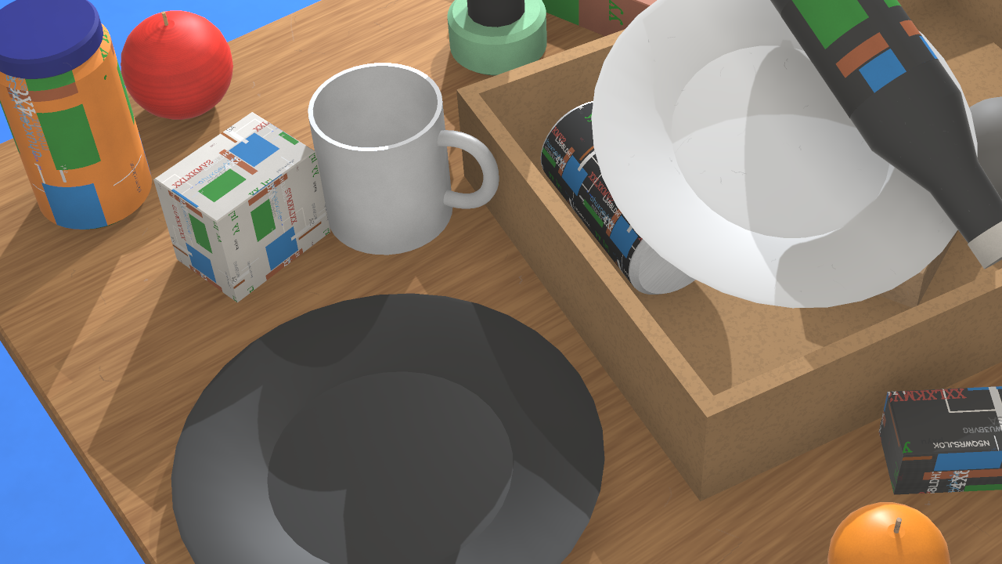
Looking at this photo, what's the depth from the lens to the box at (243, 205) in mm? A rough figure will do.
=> approx. 916 mm
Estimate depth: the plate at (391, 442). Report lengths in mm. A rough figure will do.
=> approx. 873 mm
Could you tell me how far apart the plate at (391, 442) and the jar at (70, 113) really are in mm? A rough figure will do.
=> approx. 285 mm
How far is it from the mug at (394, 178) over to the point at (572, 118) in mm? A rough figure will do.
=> approx. 120 mm
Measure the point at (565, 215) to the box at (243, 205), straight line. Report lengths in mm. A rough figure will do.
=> approx. 194 mm
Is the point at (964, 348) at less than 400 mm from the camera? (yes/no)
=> no
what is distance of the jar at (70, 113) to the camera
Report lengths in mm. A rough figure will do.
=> approx. 932 mm
